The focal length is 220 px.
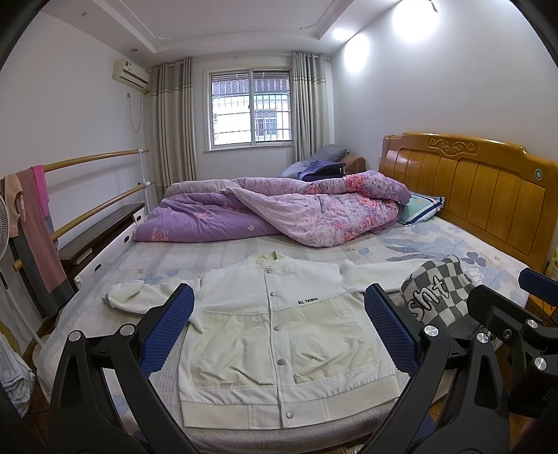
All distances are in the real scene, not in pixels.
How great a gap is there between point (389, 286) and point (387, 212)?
549 millimetres

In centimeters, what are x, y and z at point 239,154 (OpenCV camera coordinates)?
(-68.3, -113.4, 324.6)

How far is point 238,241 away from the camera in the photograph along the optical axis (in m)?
1.011

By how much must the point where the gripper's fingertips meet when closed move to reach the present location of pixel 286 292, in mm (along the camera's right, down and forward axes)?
(13, 164, 483)

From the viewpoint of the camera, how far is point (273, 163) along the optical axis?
334.1 centimetres

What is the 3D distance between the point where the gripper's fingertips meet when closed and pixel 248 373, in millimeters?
363

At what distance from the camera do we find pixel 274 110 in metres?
3.204

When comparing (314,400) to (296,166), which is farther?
(296,166)

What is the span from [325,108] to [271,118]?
917mm

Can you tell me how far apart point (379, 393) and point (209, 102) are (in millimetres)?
3785

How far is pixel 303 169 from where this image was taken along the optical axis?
256.7cm

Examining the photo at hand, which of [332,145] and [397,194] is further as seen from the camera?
[332,145]

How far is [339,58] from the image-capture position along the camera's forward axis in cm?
251.0

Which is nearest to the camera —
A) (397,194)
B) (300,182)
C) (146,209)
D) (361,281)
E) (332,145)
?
(361,281)

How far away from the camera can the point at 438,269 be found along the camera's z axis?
491 millimetres

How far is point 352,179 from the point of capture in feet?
3.743

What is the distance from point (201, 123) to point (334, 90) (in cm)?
223.7

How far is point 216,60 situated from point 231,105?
36.31 inches

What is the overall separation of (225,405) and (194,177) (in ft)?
10.840

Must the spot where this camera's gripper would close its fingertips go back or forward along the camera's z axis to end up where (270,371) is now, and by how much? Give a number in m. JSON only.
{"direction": "forward", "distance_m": 0.239}

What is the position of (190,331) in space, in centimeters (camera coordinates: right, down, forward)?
(-23.4, 27.2, 46.2)

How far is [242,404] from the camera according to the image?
0.294m

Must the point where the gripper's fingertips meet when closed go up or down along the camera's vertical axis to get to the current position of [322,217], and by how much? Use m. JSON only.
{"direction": "up", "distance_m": 0.074}

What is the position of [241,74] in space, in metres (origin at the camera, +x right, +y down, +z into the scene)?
(-0.683, -2.546, 2.931)

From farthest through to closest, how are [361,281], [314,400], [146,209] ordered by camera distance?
1. [146,209]
2. [361,281]
3. [314,400]

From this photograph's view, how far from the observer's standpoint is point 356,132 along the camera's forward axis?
2517 mm

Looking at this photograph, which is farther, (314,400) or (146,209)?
(146,209)
